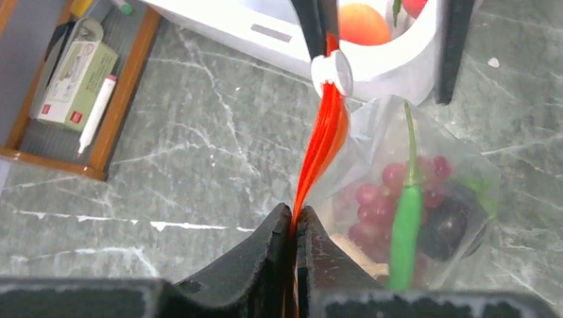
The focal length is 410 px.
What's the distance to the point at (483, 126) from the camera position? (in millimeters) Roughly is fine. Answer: ~353 millimetres
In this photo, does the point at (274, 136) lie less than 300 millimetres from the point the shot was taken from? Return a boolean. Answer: false
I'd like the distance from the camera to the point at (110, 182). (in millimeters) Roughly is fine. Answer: ~516 millimetres
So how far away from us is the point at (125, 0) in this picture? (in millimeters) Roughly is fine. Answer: ~585 millimetres
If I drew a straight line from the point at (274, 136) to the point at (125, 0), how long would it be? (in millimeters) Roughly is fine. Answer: ~321 millimetres
